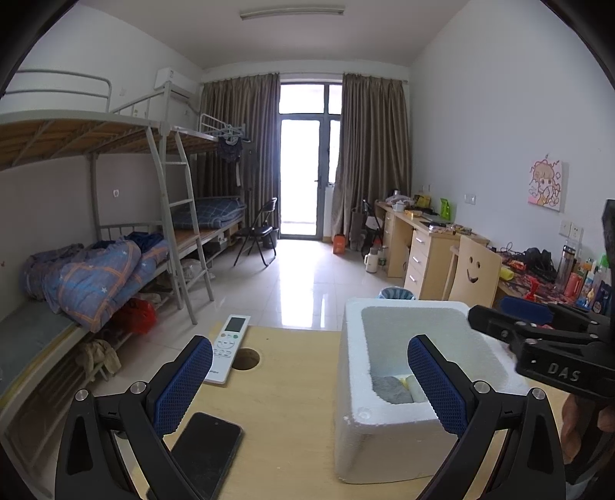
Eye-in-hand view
How much distance separates the camera from the remote near (229, 348)? In m, please. Use a full sentence.
By my estimate, the remote near (229, 348) is 0.38 m from the camera.
Give a pixel on a desk, and its distance along the optical axis in m.
(285, 400), 0.31 m
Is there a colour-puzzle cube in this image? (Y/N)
N.
Point to a phone.
(204, 448)
